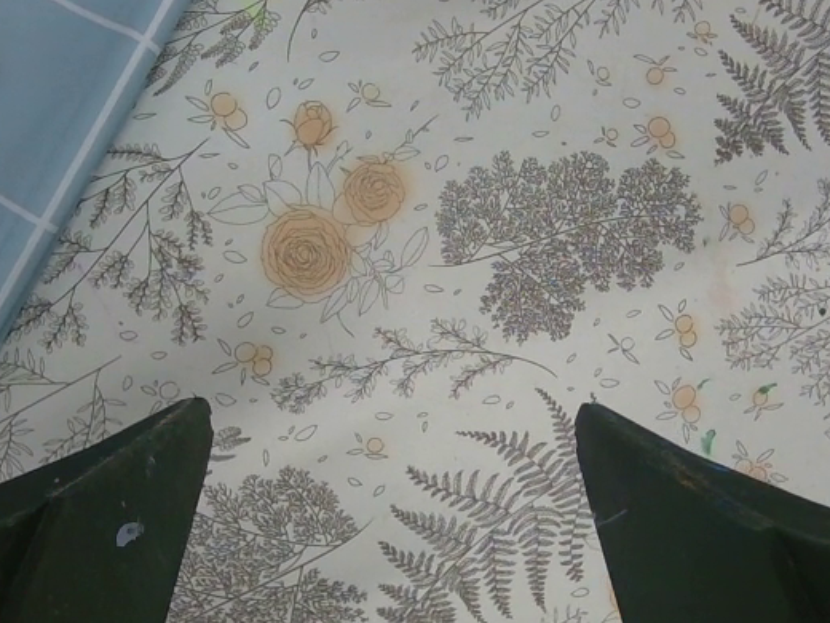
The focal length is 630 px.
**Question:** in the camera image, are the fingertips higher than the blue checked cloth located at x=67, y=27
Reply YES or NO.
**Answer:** NO

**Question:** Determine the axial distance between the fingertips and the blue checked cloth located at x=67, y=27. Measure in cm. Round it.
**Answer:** around 17 centimeters

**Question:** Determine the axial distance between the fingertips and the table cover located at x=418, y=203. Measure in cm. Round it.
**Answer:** around 15 centimeters

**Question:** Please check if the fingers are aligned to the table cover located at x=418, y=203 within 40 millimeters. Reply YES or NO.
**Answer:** NO

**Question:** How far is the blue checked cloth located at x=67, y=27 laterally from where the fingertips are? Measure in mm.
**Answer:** left by 133 millimeters

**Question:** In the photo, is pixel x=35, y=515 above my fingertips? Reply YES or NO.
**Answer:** NO

